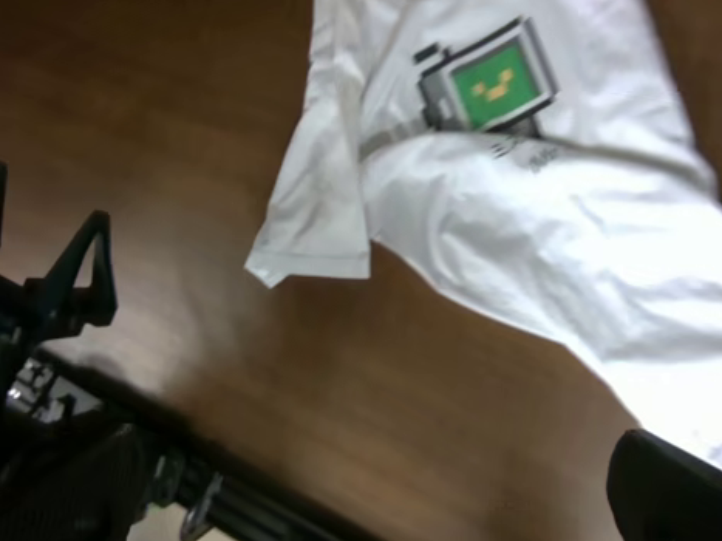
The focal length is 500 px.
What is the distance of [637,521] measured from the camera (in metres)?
0.084

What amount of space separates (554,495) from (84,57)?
69.2cm

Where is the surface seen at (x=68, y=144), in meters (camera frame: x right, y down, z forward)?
(-0.350, -0.151, 0.607)

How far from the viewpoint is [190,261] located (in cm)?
54.7

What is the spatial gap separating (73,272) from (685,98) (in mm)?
492

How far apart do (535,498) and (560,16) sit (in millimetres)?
422

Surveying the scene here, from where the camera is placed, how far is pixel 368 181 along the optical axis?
0.485 metres

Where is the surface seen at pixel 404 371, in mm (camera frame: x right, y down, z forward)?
(41, 94, 468)

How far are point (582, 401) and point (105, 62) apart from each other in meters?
0.628

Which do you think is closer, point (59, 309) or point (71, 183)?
point (59, 309)

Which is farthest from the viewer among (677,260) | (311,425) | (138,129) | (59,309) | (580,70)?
(138,129)

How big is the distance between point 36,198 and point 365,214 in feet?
1.393

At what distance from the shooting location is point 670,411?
1.302 feet

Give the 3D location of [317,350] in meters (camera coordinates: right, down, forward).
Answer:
(-0.042, 0.078, 0.496)

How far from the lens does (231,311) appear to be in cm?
52.9

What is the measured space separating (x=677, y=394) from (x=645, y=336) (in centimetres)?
5.2

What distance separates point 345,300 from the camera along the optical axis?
19.25 inches

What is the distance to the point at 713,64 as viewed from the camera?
39.6cm

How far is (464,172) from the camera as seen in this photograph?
1.483 ft

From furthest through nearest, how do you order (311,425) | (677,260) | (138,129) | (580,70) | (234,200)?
(138,129), (234,200), (311,425), (580,70), (677,260)

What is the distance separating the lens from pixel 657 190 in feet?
1.297

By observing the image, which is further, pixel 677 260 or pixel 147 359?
pixel 147 359

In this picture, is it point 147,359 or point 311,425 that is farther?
point 147,359
